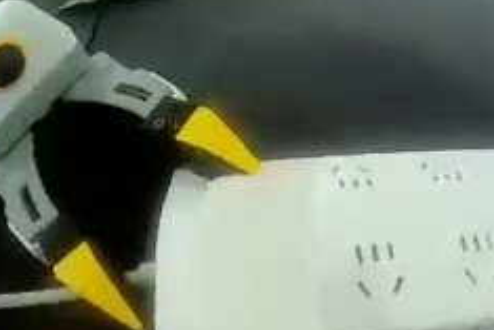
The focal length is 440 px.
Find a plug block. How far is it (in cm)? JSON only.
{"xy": [261, 299], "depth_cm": 12.1}
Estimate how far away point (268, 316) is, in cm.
11.7
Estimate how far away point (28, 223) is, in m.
0.189
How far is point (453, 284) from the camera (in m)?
0.165
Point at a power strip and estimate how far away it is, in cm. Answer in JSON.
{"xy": [457, 272], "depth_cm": 16.7}
